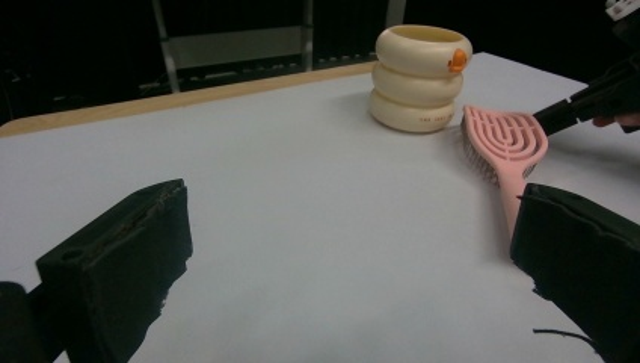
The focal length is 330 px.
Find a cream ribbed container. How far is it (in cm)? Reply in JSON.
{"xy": [423, 52], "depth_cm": 32.3}
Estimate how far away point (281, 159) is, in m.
0.325
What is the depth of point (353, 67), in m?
0.617
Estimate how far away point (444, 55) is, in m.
0.322
